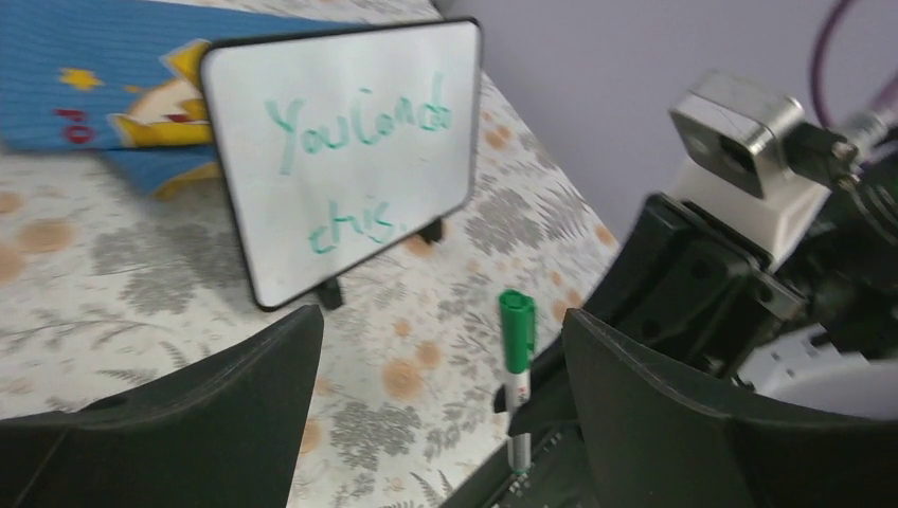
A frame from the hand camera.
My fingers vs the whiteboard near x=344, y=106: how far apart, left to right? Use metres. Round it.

Left by 0.08 metres.

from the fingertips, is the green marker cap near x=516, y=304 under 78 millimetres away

Yes.

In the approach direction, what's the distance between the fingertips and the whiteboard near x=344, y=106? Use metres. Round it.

0.25 metres.

